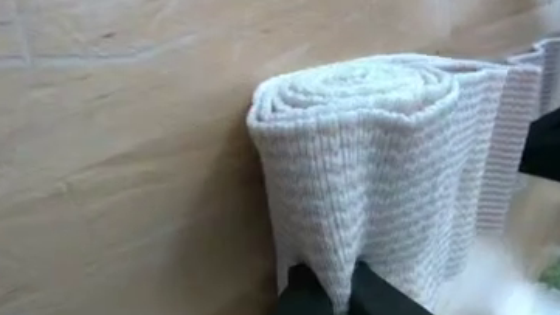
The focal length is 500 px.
### What's the camera depth reading for the surface at (x=58, y=176)?
approximately 8.0 cm

### How far into the scene is the surface at (x=304, y=11), counting from the camera?
approximately 11.9 cm

### Which has the larger distance to the camera, the surface at (x=27, y=121) or the surface at (x=334, y=104)?
the surface at (x=334, y=104)

### Depth reading at the surface at (x=22, y=69)?
approximately 7.4 cm

### Find the depth of the surface at (x=93, y=17).
approximately 8.1 cm

